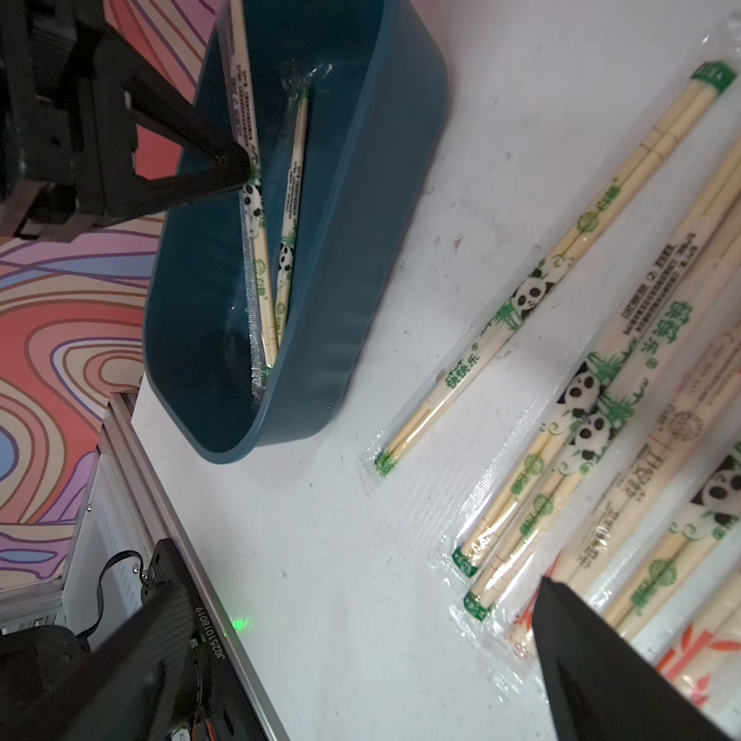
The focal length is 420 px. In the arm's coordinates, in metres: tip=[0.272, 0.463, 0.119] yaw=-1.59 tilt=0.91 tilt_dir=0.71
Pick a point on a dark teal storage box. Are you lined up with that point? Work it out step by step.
Dark teal storage box: at (380, 99)
Spot straight below the gripper: (531, 536)
Gap right in the picture ≈ -0.033 m
Gap up in the picture ≈ 0.170 m
Picture right, in the arm's axes = (cos(yaw), sin(yaw)) = (cos(-1.59), sin(-1.59)) = (-0.019, -1.000)
Picture up, in the arm's axes = (-sin(yaw), cos(yaw)) = (1.000, -0.019)
Move = gap right × picture right + gap up × picture up = -0.033 × (-0.019, -1.000) + 0.170 × (1.000, -0.019) = (0.171, 0.030) m
New position = tip + move = (0.272, 0.463) + (0.171, 0.030) = (0.443, 0.493) m
Distance to move = √(0.171² + 0.030²) = 0.174 m
Lined up (within 0.02 m)? 0.174 ≥ 0.02, so no
